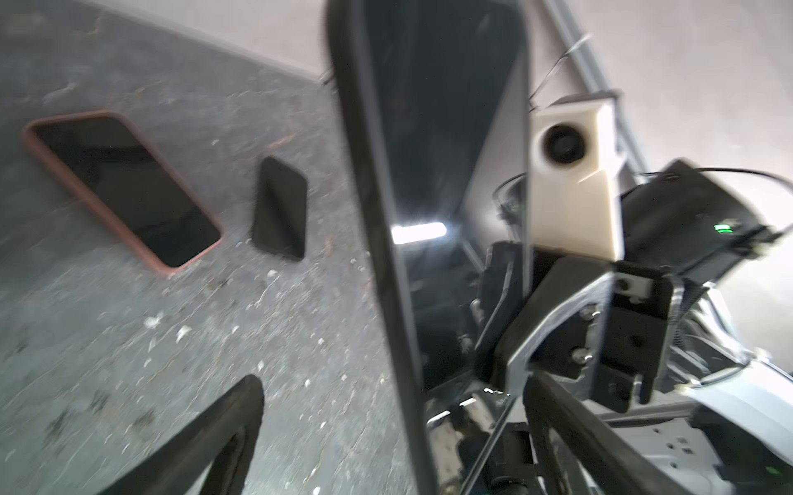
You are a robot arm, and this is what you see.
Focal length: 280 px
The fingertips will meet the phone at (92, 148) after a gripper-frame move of 27.4 cm to the left, 4.1 cm up and 19.4 cm forward.
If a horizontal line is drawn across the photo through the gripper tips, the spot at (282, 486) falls below it.
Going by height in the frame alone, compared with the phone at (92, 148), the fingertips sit lower.
